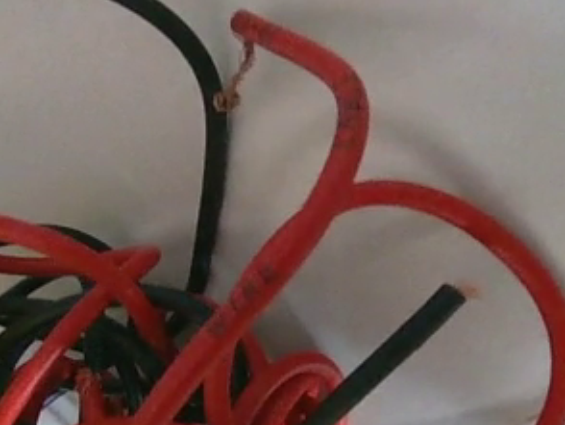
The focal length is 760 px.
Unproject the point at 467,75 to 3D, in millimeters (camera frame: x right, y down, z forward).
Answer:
(21, -15, 92)

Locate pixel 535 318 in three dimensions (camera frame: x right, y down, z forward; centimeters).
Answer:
(3.1, 1.3, 9.7)

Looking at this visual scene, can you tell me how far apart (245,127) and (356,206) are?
2.3 centimetres

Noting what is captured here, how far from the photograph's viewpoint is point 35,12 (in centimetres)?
13.1

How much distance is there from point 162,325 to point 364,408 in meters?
0.03

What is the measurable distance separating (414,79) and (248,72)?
0.99 inches

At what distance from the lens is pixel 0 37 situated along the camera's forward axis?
13.9 centimetres

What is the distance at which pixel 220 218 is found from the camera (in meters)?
0.12

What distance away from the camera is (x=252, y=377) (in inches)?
4.27

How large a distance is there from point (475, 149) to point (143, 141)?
0.185 ft

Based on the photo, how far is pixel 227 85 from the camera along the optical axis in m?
0.11

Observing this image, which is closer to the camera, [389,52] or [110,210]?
[389,52]

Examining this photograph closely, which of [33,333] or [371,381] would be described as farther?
[33,333]

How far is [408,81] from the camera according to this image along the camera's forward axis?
96 mm

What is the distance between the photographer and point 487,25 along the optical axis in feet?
0.29

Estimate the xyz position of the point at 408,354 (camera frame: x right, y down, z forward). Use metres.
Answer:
(0.016, 0.019, 0.100)

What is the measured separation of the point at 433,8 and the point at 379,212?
0.03 meters

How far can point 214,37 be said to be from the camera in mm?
111

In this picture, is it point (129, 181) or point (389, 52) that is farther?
point (129, 181)

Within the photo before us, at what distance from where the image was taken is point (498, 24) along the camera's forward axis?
0.289 ft

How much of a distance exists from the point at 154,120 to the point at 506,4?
2.28 inches
